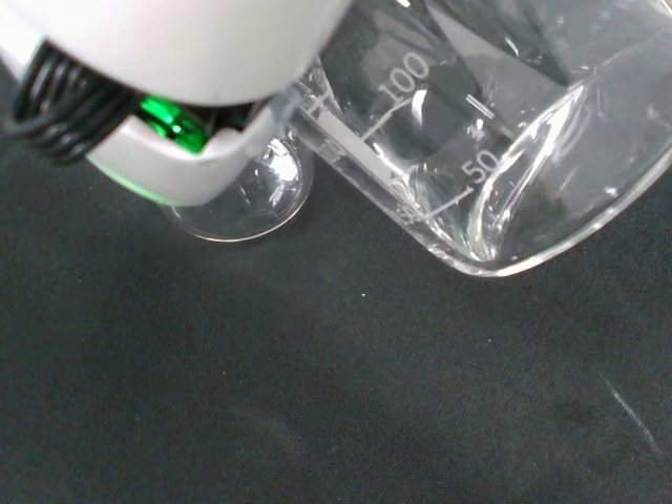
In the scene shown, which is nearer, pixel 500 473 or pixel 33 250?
pixel 500 473

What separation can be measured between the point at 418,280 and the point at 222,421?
0.081 m

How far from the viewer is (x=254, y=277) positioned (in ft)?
0.743

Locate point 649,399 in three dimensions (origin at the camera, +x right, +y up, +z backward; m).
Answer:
(0.096, -0.046, -0.201)

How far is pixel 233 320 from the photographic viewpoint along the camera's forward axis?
219mm

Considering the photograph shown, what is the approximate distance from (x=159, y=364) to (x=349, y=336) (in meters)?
0.063

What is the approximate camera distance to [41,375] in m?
0.212

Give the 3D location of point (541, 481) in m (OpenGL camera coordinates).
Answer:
(0.060, -0.068, -0.191)

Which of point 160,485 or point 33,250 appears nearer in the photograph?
point 160,485

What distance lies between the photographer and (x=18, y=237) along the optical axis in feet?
0.778

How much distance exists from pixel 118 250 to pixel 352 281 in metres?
0.086

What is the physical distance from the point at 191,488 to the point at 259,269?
75 millimetres

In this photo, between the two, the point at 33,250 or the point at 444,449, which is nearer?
the point at 444,449

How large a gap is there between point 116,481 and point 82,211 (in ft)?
0.330

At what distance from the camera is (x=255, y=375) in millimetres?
210

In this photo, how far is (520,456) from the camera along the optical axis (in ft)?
0.640

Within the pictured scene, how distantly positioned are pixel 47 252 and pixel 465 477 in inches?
6.43

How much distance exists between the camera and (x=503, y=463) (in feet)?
0.637

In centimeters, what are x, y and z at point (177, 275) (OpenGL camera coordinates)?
(-5.7, -0.8, -22.8)

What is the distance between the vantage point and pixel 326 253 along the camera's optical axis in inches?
9.06

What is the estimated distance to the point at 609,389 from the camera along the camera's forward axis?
20.3 centimetres
